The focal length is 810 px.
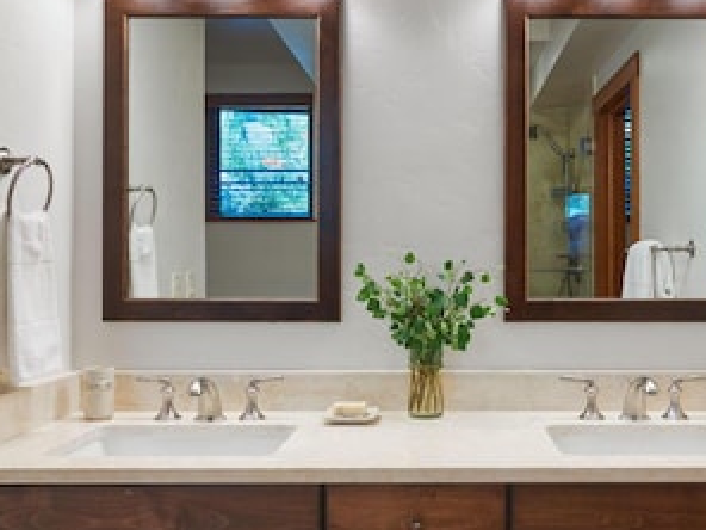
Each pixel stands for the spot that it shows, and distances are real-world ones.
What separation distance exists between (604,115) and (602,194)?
8.0 inches

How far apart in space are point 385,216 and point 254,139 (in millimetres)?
394

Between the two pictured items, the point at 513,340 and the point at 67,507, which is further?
the point at 513,340

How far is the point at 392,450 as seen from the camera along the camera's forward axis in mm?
1671

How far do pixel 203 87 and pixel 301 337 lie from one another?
706 millimetres

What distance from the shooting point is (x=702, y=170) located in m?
2.04

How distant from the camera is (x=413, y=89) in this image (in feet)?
6.94

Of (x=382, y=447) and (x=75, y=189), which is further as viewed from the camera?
(x=75, y=189)

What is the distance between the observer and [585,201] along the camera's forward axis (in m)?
2.04

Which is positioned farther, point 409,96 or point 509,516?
point 409,96

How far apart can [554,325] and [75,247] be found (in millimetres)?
1276

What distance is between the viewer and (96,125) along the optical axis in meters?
2.20

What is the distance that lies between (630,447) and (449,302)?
0.57 m

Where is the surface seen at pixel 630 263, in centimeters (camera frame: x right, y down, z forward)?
(73, 0, 205)

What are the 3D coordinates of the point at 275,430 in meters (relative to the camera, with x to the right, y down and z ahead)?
(-0.18, 0.40, 1.97)

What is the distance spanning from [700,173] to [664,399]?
60cm

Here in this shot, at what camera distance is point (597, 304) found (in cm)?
206

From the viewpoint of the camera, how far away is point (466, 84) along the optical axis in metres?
2.10

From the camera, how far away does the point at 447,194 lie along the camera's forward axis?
2.11 meters

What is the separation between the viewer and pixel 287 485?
158cm

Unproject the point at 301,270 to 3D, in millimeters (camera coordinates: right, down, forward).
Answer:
(-128, 16, 2138)
